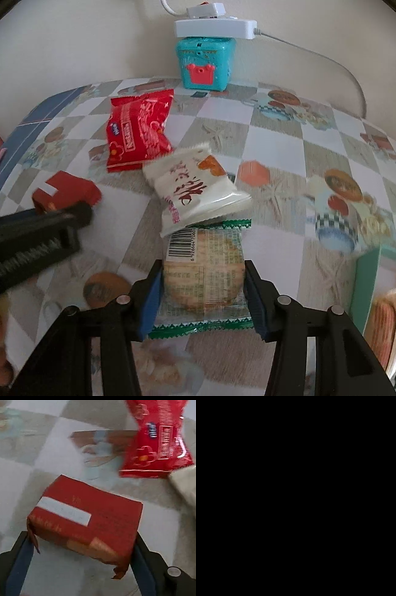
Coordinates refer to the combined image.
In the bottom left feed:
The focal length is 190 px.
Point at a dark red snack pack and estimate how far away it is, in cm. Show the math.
Pixel: (88, 521)
Edges: (34, 507), (134, 543)
Size in pixels = √((134 - 34)² + (543 - 507)²) = 106 px
Actual size ≈ 6.1 cm
Distance from the camera = focal length × actual size / size in pixels = 190 × 6.1 / 106 = 10.9 cm
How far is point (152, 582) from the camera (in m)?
0.072
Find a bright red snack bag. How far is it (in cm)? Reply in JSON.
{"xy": [156, 435], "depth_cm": 13.1}
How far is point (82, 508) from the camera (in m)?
0.110
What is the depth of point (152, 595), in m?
0.068
